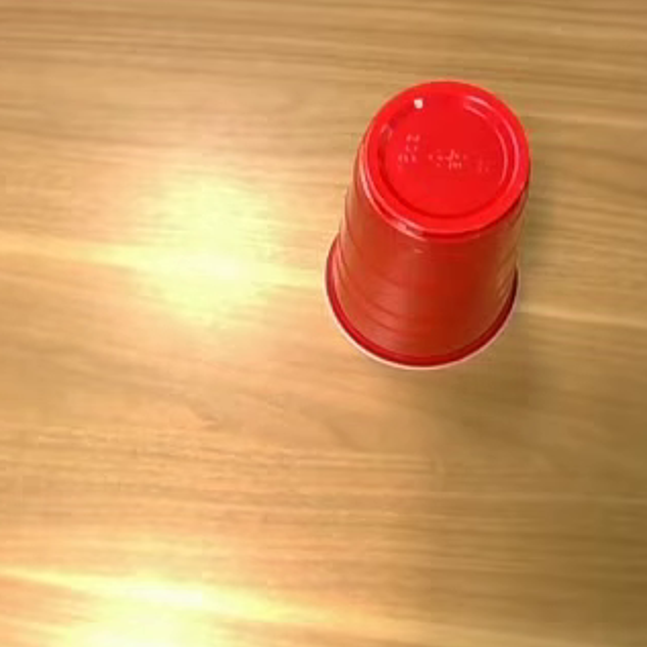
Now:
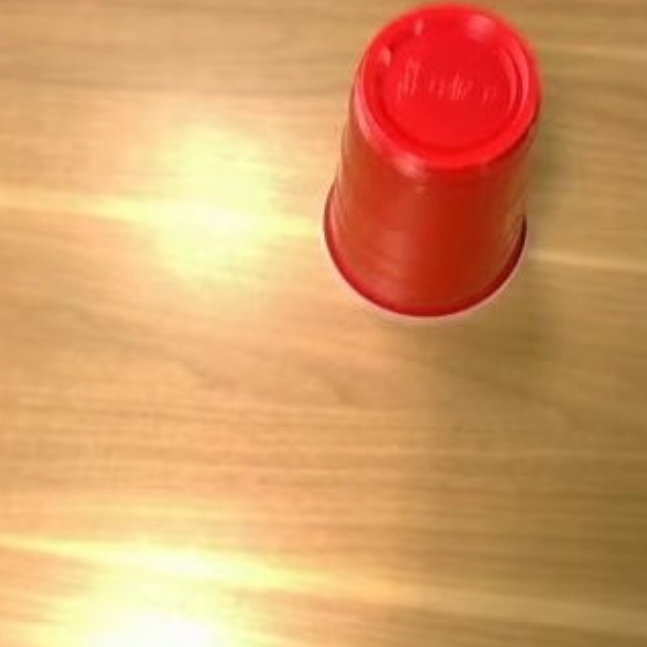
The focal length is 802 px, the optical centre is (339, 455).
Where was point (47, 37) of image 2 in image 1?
[67, 97]
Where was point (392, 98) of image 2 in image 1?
[393, 168]
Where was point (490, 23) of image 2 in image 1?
[485, 103]
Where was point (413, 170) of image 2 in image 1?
[411, 233]
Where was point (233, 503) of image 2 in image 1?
[235, 540]
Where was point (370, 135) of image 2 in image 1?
[372, 200]
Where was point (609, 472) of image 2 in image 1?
[594, 515]
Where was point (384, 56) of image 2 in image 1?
[386, 130]
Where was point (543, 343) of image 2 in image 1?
[532, 392]
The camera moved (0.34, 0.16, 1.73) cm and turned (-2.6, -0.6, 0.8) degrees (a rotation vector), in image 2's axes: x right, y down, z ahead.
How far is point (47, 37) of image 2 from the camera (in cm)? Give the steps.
Same point in image 1: (67, 97)
Lens distortion: small
With the camera's turn undone = (67, 97) rotated by (2.6, 0.6, -0.8) degrees = (65, 58)
Shift in y = 58 - 37 = 21 px
Pixels from centre = 58 - 455 = -397 px
Depth = (focal length × move down - pixels from centre × move ahead) / shift = (802 × 0.16 - (-397) × 1.73) / 21 = (128.32 - (-686.81)) / 21 = 815.13 / 21 = 38.8 cm
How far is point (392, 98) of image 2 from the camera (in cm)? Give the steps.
Same point in image 1: (393, 168)
Lens distortion: small
With the camera's turn undone = (393, 168) rotated by (2.6, 0.6, -0.8) degrees = (398, 125)
Shift in y = 125 - 98 = 27 px
Pixels from centre = 125 - 455 = -330 px
Depth = (focal length × move down - pixels from centre × move ahead) / shift = (802 × 0.16 - (-330) × 1.73) / 27 = (128.32 - (-570.9)) / 27 = 699.22 / 27 = 25.9 cm
